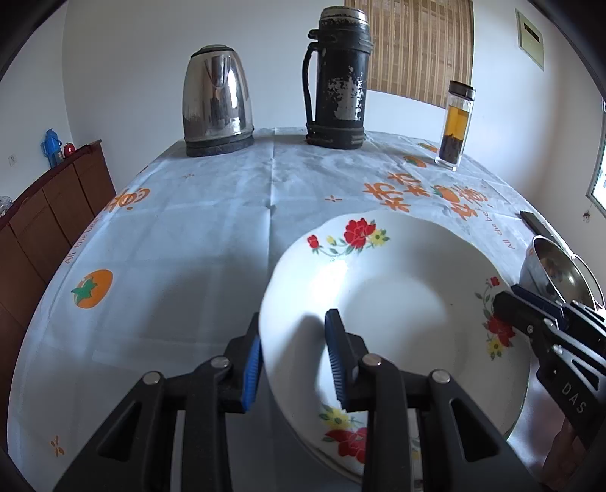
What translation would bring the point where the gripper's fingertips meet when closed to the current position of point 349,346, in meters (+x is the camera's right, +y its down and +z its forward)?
(0.022, 0.001, -0.041)

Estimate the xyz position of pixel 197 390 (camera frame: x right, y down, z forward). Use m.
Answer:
(-0.032, 0.043, 0.062)

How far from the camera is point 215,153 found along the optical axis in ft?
1.377

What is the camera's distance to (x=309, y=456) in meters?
0.092

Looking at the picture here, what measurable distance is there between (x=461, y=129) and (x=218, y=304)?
58.6 cm

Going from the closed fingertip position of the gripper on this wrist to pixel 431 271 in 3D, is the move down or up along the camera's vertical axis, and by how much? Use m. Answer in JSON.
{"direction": "up", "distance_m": 0.024}

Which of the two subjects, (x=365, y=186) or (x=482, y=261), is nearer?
(x=482, y=261)

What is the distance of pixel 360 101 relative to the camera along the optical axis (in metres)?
0.384

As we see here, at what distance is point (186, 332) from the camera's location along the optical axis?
0.483ft

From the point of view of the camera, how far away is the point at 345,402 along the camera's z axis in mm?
67

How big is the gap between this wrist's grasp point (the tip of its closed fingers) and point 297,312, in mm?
10

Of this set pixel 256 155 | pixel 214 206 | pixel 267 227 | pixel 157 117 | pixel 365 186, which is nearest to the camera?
pixel 267 227

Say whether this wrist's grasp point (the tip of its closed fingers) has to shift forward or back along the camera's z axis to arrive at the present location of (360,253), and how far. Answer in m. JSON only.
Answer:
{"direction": "forward", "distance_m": 0.030}

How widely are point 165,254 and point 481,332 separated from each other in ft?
0.938

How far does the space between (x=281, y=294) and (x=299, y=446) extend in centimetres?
8.9

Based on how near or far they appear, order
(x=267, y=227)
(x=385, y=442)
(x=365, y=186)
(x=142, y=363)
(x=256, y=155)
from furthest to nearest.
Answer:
(x=256, y=155)
(x=365, y=186)
(x=267, y=227)
(x=142, y=363)
(x=385, y=442)

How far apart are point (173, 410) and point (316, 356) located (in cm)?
7.7

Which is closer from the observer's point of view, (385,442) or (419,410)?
(385,442)

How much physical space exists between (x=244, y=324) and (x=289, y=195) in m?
0.184

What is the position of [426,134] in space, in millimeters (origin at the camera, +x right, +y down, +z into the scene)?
(1125, -1075, 1552)

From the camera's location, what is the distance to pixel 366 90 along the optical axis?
0.376 m

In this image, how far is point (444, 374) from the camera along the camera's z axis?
0.064 meters

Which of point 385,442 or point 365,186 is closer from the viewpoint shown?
point 385,442

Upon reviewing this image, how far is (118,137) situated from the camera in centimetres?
140.9

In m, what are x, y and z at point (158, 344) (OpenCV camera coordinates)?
(-0.099, 0.062, 0.137)

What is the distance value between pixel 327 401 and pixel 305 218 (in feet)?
0.617

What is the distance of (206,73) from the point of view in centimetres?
31.3
